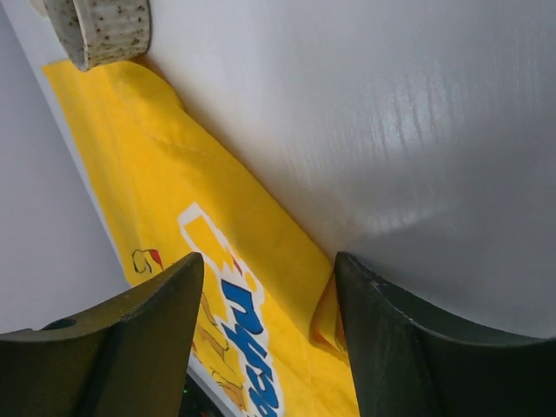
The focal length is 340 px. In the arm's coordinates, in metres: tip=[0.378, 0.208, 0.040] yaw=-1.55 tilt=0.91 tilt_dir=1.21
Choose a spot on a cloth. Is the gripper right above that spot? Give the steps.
Cloth: pixel (176, 195)
Where the gripper would land: (289, 246)
Offset right in the image ≈ -0.141 m
Offset up in the image ≈ -0.039 m, after correcting for the viewing angle (in raw pixels, the point is above the landing spot)
Image right, in the arm's axes = (cos(yaw), sin(yaw)) = (cos(-1.55), sin(-1.55)) = (0.021, -1.000)
Image up, in the arm's axes = (-sin(yaw), cos(yaw)) = (1.000, 0.021)
Move = offset right × image right + offset up × image up = -0.141 × (0.021, -1.000) + (-0.039) × (1.000, 0.021) = (-0.042, 0.140) m
Goal = tip + move = (0.378, 0.208) + (-0.042, 0.140) = (0.336, 0.348) m
Distance to move = √((-0.042)² + 0.140²) = 0.146 m
Lined up (within 0.02 m)? 0.146 ≥ 0.02, so no
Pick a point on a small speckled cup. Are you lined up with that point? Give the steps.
Small speckled cup: pixel (99, 32)
Where the gripper would land: (289, 246)
Offset right in the image ≈ -0.131 m
Offset up in the image ≈ 0.080 m
Image right, in the arm's axes = (cos(yaw), sin(yaw)) = (cos(-1.55), sin(-1.55)) = (0.021, -1.000)
Image up, in the arm's axes = (-sin(yaw), cos(yaw)) = (1.000, 0.021)
Move = offset right × image right + offset up × image up = -0.131 × (0.021, -1.000) + 0.080 × (1.000, 0.021) = (0.077, 0.133) m
Goal = tip + move = (0.378, 0.208) + (0.077, 0.133) = (0.455, 0.341) m
Distance to move = √(0.077² + 0.133²) = 0.154 m
Lined up (within 0.02 m)? 0.154 ≥ 0.02, so no
